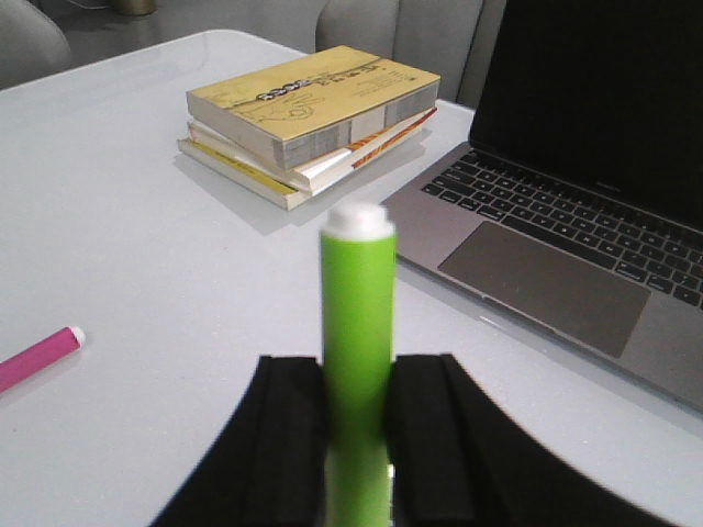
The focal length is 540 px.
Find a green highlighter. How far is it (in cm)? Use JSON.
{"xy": [357, 240], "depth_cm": 9.3}
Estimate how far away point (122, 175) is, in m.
0.513
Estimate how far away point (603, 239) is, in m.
0.455
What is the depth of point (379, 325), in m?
0.100
